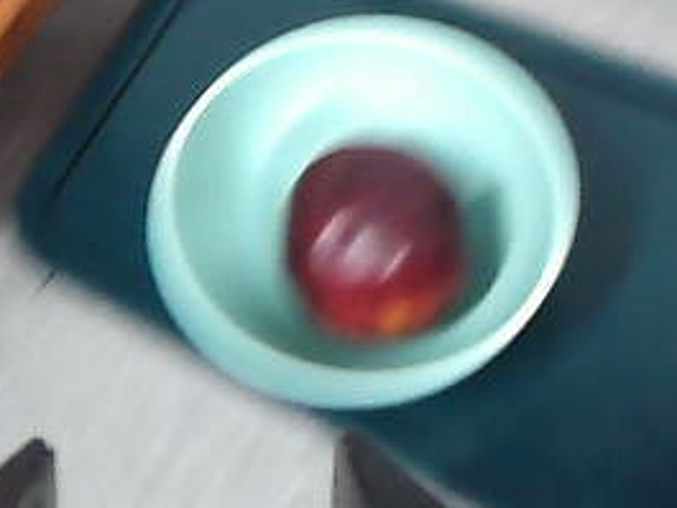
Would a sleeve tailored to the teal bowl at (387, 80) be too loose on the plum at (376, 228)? yes
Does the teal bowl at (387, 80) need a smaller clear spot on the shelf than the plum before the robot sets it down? no
